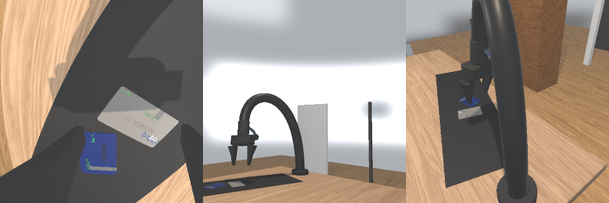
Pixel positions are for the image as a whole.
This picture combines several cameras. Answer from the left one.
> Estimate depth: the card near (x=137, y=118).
0.216 metres
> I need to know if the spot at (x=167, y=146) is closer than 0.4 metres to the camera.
yes
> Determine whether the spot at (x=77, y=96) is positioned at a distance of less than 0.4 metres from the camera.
yes
